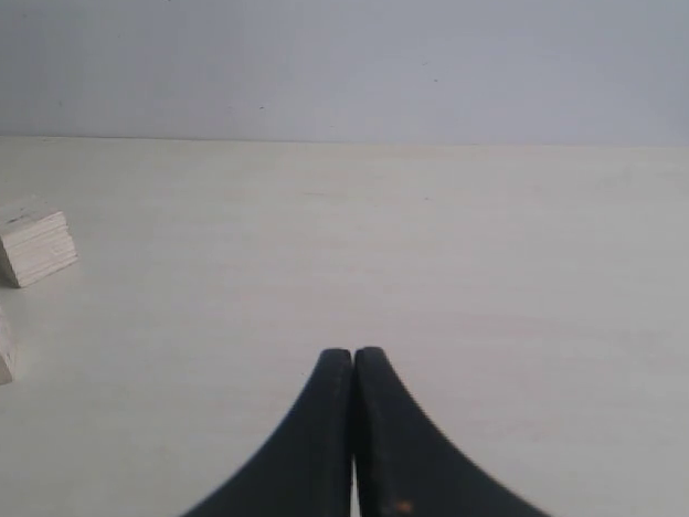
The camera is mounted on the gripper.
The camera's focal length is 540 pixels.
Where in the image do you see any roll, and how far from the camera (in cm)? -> No roll in view, so I can't say.
